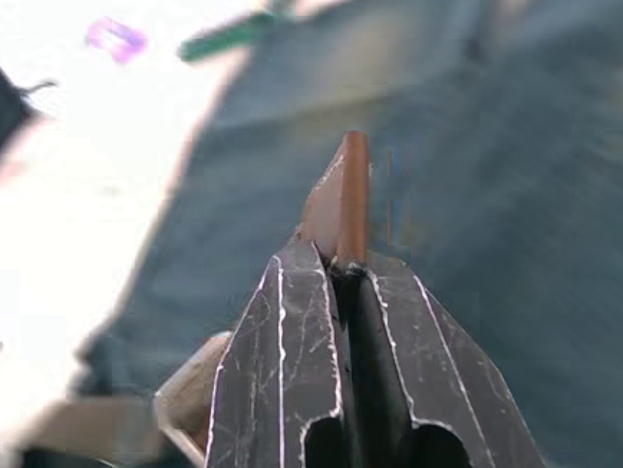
**Question:** What's the depth of pixel (256, 20) in this frame? [metres] Digits only.
**Answer:** 0.582

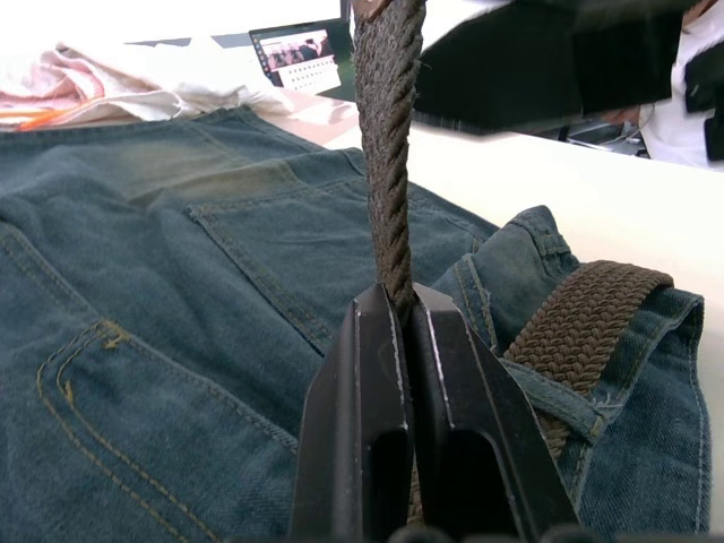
**Question:** What's the depth of pixel (394, 345) in this frame? [metres] Digits only.
**Answer:** 0.069

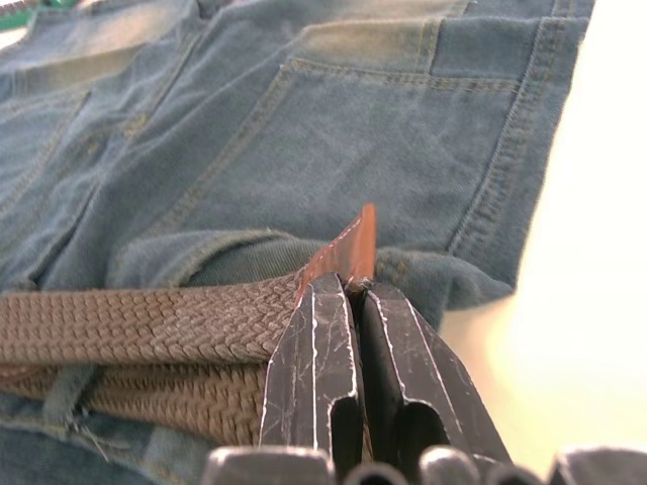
**Question:** What's the depth of pixel (117, 189) in this frame? [metres] Digits only.
**Answer:** 0.207

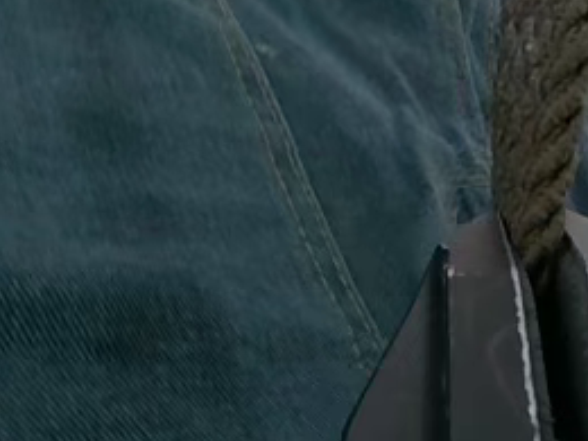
**Question:** What's the depth of pixel (209, 358) in this frame? [metres] Digits only.
**Answer:** 0.171

